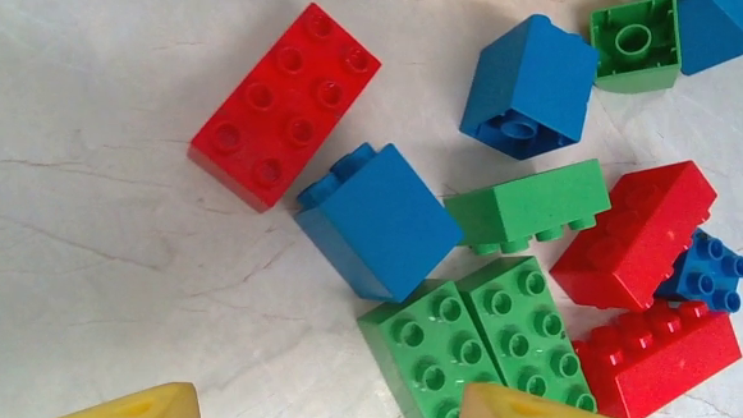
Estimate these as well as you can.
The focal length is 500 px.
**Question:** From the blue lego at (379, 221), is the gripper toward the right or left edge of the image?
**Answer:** left

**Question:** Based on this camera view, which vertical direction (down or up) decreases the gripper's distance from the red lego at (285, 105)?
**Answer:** up

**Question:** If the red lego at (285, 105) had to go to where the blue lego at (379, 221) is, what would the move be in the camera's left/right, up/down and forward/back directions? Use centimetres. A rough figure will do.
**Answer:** right by 3, then down by 4, then back by 1

